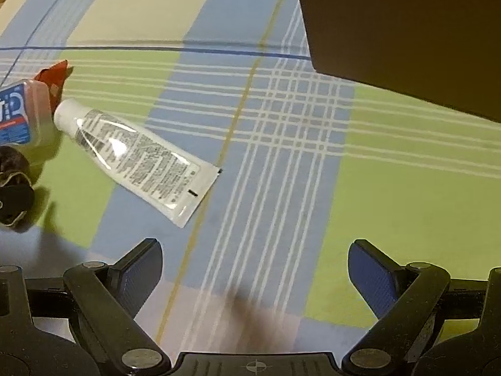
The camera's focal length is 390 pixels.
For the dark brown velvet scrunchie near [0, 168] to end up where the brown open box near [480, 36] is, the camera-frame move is 31 centimetres to the right, 7 centimetres up and 9 centimetres back.
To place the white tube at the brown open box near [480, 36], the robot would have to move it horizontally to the right in the image.
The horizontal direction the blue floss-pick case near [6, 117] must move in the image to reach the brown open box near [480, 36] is right.
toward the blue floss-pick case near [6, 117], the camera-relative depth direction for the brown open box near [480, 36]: farther
